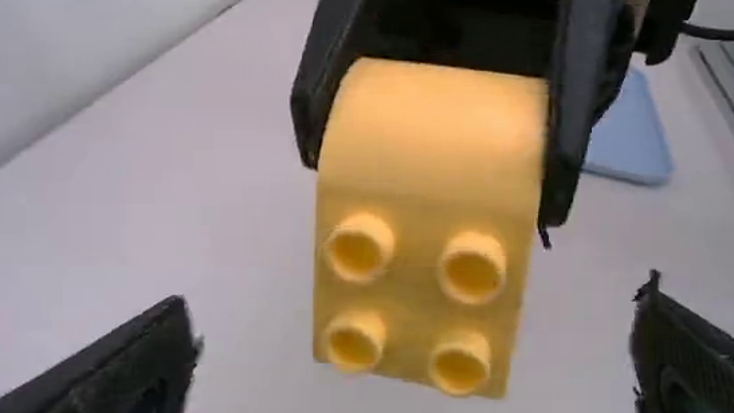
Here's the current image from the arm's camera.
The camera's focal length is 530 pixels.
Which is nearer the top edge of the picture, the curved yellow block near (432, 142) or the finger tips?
the curved yellow block near (432, 142)
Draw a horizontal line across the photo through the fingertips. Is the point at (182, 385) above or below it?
below
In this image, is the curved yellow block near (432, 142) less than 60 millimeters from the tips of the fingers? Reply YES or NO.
YES
